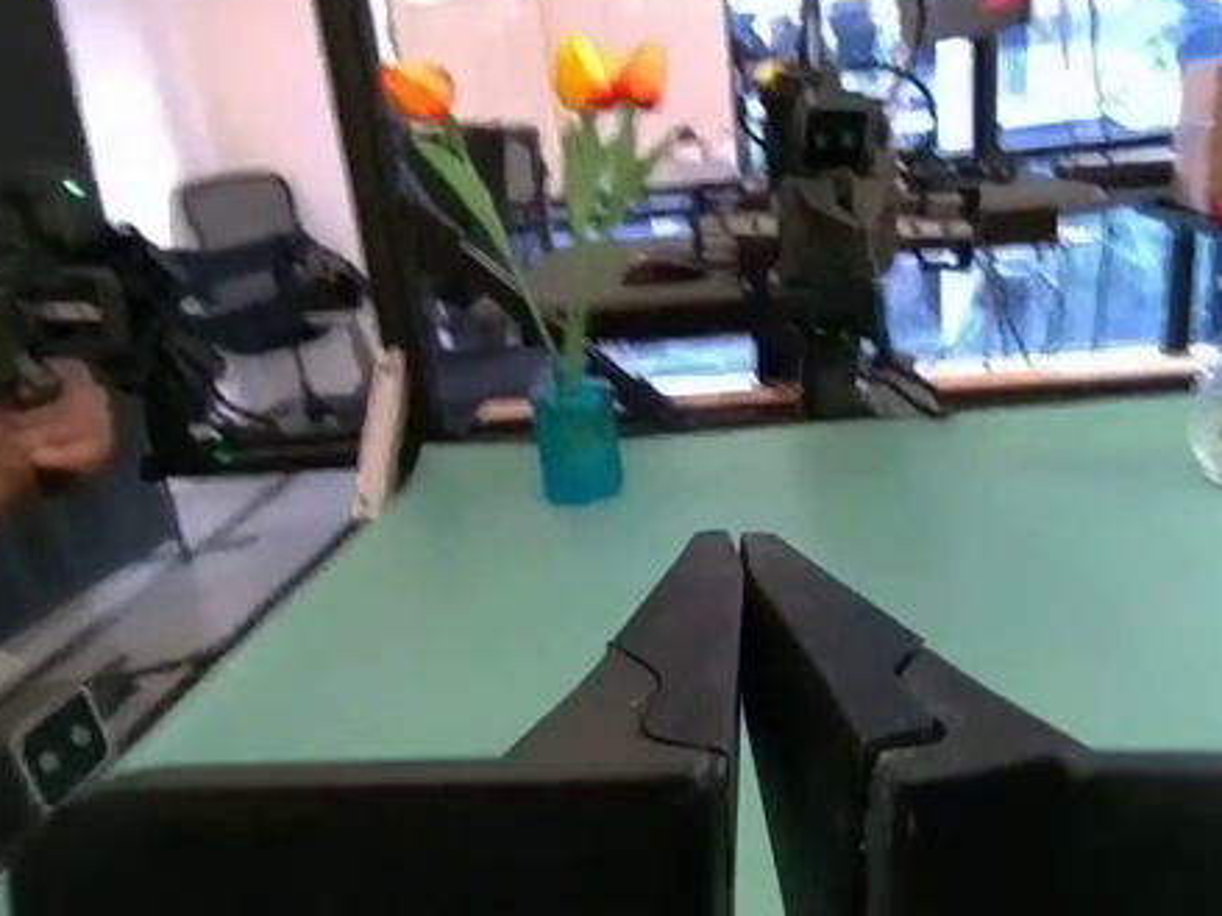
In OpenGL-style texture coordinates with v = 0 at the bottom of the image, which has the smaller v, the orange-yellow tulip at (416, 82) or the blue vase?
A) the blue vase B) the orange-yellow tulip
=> A
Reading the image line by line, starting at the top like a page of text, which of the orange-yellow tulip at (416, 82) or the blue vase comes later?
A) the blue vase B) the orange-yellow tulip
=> A
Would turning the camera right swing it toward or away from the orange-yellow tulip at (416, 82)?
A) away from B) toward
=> A
